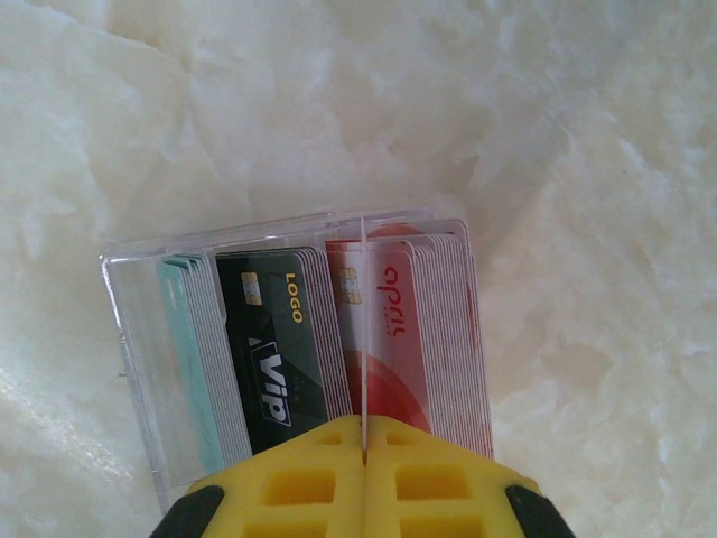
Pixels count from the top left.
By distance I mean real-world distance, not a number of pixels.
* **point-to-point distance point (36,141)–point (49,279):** 2 inches
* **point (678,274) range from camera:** 9 inches
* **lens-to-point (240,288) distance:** 6 inches
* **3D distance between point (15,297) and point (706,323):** 13 inches
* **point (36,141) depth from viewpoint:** 6 inches
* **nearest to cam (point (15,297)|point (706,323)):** Point (15,297)
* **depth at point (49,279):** 7 inches
